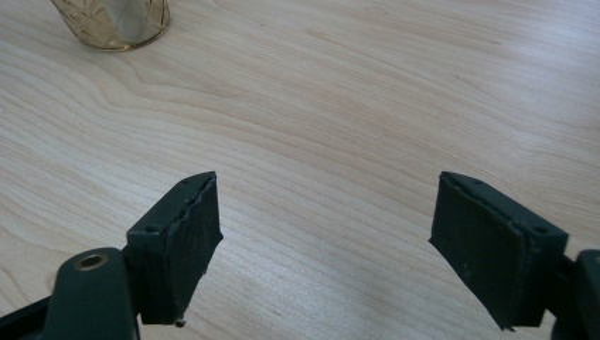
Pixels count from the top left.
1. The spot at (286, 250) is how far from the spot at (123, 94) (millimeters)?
Roughly 149 millimeters.
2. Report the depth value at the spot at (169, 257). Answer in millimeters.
Its depth is about 66 millimeters.
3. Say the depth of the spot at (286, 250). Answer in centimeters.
I'd say 14.4 centimeters.
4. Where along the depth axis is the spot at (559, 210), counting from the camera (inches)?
6.2 inches, roughly.
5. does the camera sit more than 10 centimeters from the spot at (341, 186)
Yes.
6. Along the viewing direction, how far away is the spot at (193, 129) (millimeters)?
183 millimeters.
